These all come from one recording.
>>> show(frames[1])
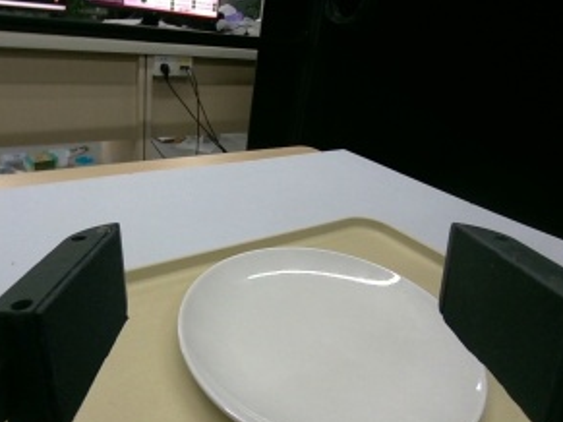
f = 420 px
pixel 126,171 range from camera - 0.63 m.
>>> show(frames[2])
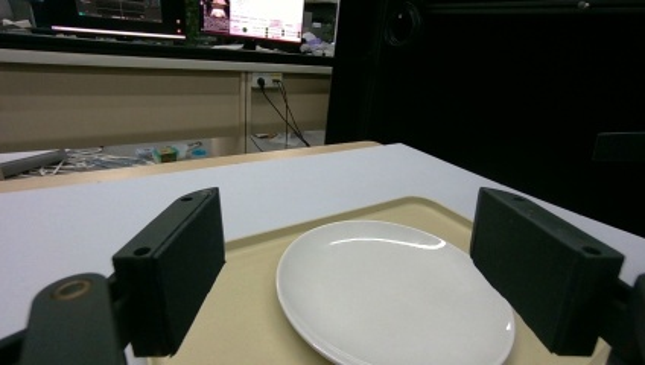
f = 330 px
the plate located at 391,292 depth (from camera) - 0.31 m.
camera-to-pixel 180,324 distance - 0.07 m.
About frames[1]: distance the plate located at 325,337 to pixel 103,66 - 1.49 m.
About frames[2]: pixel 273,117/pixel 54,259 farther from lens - Pixel 273,117.
